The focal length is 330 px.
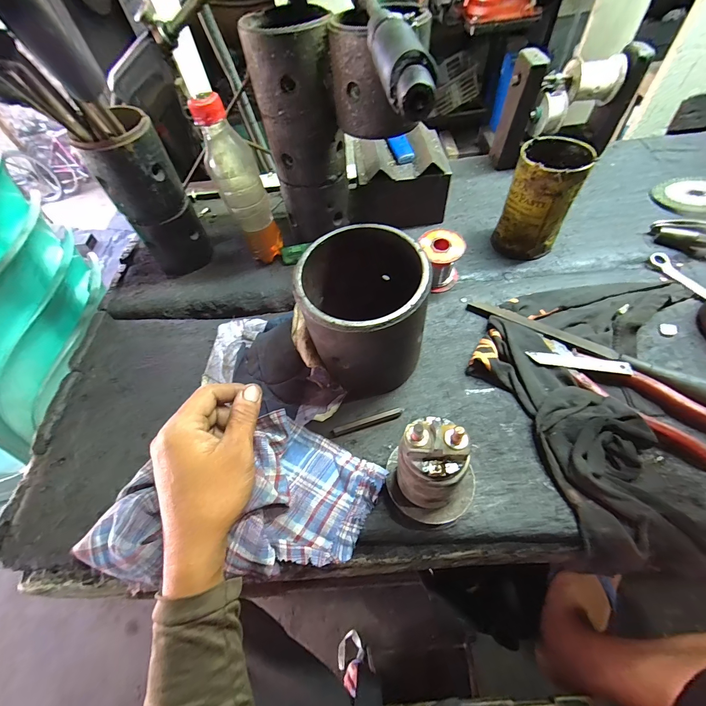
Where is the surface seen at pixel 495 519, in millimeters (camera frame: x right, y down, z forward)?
(118, 137, 270)

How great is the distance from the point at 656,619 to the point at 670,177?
1120 mm

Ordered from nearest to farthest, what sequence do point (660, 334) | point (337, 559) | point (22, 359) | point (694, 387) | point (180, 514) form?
point (180, 514) → point (337, 559) → point (694, 387) → point (660, 334) → point (22, 359)

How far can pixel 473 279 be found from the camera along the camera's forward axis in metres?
0.42

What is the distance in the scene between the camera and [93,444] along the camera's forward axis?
0.34 m

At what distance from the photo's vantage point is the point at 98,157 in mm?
324

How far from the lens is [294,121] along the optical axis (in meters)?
0.33

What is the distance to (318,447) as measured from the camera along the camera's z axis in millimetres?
319

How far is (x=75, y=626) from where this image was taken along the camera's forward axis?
884 mm

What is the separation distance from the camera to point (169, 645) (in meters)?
0.22

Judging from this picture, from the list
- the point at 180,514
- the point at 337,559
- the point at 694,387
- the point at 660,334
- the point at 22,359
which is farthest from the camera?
the point at 22,359

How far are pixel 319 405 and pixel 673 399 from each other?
1.084 feet

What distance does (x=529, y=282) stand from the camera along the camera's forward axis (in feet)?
1.33

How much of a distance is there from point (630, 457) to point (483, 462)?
0.387ft

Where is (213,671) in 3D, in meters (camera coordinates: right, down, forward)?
(-0.098, 0.223, 0.229)

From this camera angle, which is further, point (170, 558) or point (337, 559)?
point (337, 559)

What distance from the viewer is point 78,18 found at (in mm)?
1210

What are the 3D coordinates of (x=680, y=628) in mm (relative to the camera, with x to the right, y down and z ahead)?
(863, 727, 862)

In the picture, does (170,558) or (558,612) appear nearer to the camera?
(170,558)

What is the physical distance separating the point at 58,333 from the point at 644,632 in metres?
1.55

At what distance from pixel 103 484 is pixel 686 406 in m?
0.55

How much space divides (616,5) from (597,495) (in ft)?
3.62
